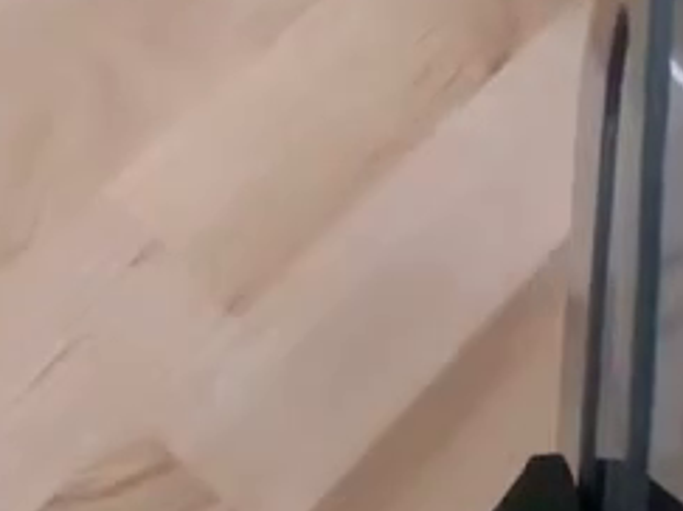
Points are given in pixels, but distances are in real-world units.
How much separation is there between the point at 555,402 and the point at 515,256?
4.2 centimetres

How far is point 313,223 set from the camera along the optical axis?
241 millimetres

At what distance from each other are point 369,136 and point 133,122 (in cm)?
5.9

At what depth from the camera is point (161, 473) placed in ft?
0.72

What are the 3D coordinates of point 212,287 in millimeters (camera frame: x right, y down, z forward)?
(-30, 8, 232)

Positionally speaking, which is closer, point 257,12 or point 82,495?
point 82,495

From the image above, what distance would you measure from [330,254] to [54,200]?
6.6cm

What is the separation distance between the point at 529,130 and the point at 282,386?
0.336ft

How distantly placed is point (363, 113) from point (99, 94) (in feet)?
0.22

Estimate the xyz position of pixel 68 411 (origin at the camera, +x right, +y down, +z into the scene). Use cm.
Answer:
(-6.1, 3.6, 22.0)

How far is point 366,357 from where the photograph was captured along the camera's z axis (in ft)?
0.77

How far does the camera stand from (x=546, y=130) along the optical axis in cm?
26.3

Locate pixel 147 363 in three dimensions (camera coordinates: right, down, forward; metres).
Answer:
(-0.045, 0.026, 0.225)

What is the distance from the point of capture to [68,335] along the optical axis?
0.23 meters

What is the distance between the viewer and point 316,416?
228 mm

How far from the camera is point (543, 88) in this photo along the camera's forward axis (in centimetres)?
26.6

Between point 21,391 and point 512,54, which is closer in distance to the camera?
point 21,391

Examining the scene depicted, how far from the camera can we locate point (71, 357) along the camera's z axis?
0.22 m

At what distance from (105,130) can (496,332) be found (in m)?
0.11

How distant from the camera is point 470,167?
254 mm

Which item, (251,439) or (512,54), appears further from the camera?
(512,54)
